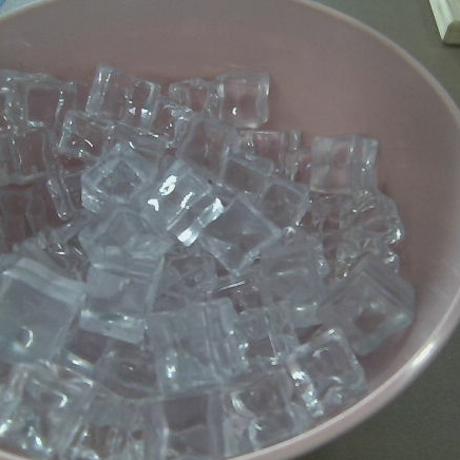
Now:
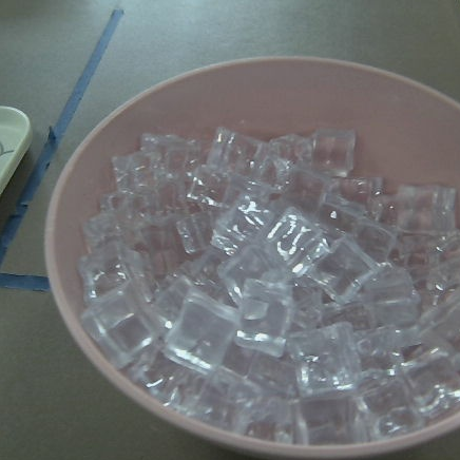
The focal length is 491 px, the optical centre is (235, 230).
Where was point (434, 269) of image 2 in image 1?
[347, 234]
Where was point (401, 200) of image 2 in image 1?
[316, 156]
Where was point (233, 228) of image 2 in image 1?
[104, 187]
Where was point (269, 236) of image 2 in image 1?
[149, 196]
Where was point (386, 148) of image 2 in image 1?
[304, 95]
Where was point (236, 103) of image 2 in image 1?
[126, 38]
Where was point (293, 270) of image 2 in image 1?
[179, 237]
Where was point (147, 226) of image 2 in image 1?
[3, 184]
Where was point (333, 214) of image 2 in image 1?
[239, 172]
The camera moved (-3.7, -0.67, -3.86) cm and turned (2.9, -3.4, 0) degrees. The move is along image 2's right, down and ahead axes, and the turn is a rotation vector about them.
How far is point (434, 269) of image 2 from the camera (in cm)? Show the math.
Same point in image 1: (347, 234)
Lens distortion: small
Corrected for the turn = (347, 234) rotated by (-2.9, 3.4, 0) degrees = (378, 259)
Disparity in x = 378 - 434 = -56 px
Pixels from centre = 378 - 235 = 143 px
Depth = (focal length · move right - pixels from centre · move ahead) / disparity = (491 · (-3.7) - 143 · (-3.86)) / (-56) = (-1816.7 - (-551.98)) / (-56) = -1264.72 / (-56) = 22.6 cm
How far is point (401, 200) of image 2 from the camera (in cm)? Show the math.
Same point in image 1: (316, 156)
Lens distortion: small
Corrected for the turn = (316, 156) rotated by (-2.9, 3.4, 0) degrees = (346, 181)
Disparity in x = 346 - 401 = -55 px
Pixels from centre = 346 - 235 = 111 px
Depth = (focal length · move right - pixels from centre · move ahead) / disparity = (491 · (-3.7) - 111 · (-3.86)) / (-55) = (-1816.7 - (-428.46)) / (-55) = -1388.24 / (-55) = 25.2 cm
